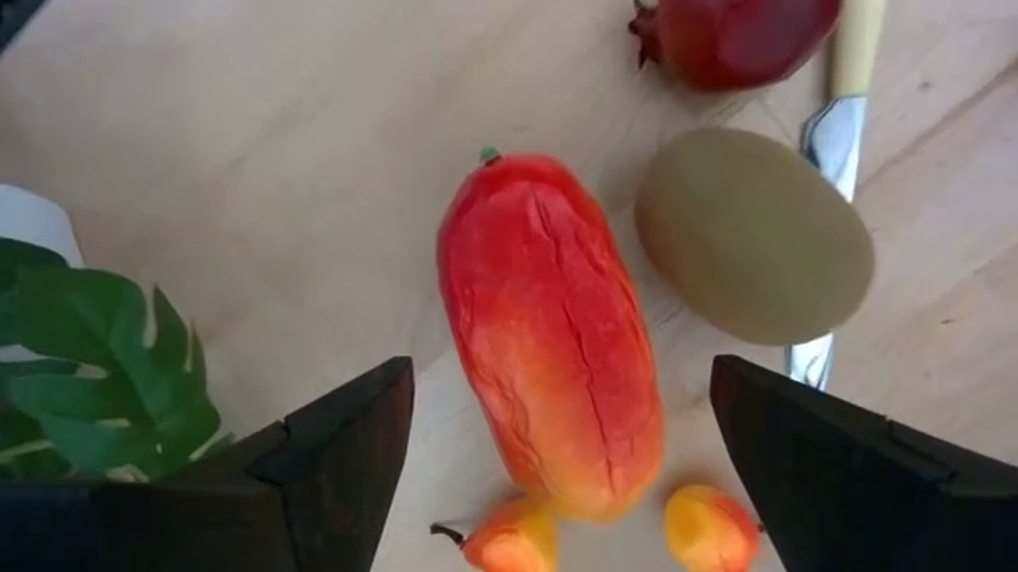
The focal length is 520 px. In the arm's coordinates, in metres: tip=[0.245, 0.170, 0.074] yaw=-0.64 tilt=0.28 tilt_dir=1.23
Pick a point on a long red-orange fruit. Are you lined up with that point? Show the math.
Long red-orange fruit: at (543, 307)
Spot straight below the gripper: (559, 356)
Gap right in the image ≈ -0.004 m
Gap up in the image ≈ 0.012 m
Image right, in the arm's axes = (cos(yaw), sin(yaw)) = (cos(-0.64), sin(-0.64)) = (0.802, -0.597)
Image up, in the arm's axes = (-sin(yaw), cos(yaw)) = (0.597, 0.802)
Move = gap right × image right + gap up × image up = -0.004 × (0.802, -0.597) + 0.012 × (0.597, 0.802) = (0.004, 0.012) m
Goal = tip + move = (0.245, 0.170) + (0.004, 0.012) = (0.249, 0.182) m
Length of the move = √(0.004² + 0.012²) = 0.013 m
Lined up (within 0.02 m)? 0.013 < 0.02, so yes
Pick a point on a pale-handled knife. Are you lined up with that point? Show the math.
Pale-handled knife: at (832, 134)
Spot straight below the gripper: (559, 356)
Gap right in the image ≈ 0.086 m
Gap up in the image ≈ 0.063 m
Image right, in the arm's axes = (cos(yaw), sin(yaw)) = (cos(-0.64), sin(-0.64)) = (0.802, -0.597)
Image up, in the arm's axes = (-sin(yaw), cos(yaw)) = (0.597, 0.802)
Move = gap right × image right + gap up × image up = 0.086 × (0.802, -0.597) + 0.063 × (0.597, 0.802) = (0.107, -0.001) m
Goal = tip + move = (0.245, 0.170) + (0.107, -0.001) = (0.352, 0.169) m
Length of the move = √(0.107² + (-0.001)²) = 0.107 m
Lined up (within 0.02 m)? 0.107 ≥ 0.02, so no
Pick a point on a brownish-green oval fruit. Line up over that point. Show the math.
Brownish-green oval fruit: at (754, 237)
Spot straight below the gripper: (559, 356)
Gap right in the image ≈ 0.048 m
Gap up in the image ≈ 0.029 m
Image right, in the arm's axes = (cos(yaw), sin(yaw)) = (cos(-0.64), sin(-0.64)) = (0.802, -0.597)
Image up, in the arm's axes = (-sin(yaw), cos(yaw)) = (0.597, 0.802)
Move = gap right × image right + gap up × image up = 0.048 × (0.802, -0.597) + 0.029 × (0.597, 0.802) = (0.056, -0.005) m
Goal = tip + move = (0.245, 0.170) + (0.056, -0.005) = (0.301, 0.165) m
Length of the move = √(0.056² + (-0.005)²) = 0.056 m
Already lined up (within 0.02 m)? 0.056 ≥ 0.02, so no
